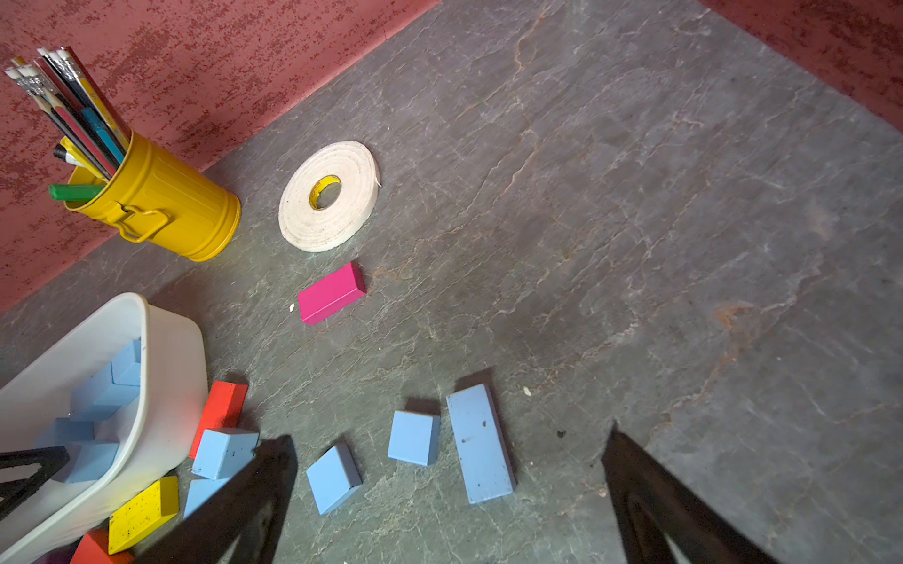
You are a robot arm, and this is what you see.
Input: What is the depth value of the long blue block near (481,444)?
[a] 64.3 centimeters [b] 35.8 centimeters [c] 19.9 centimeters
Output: c
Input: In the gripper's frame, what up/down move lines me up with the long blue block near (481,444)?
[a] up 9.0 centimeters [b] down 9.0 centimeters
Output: b
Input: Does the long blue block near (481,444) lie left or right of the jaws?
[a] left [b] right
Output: b
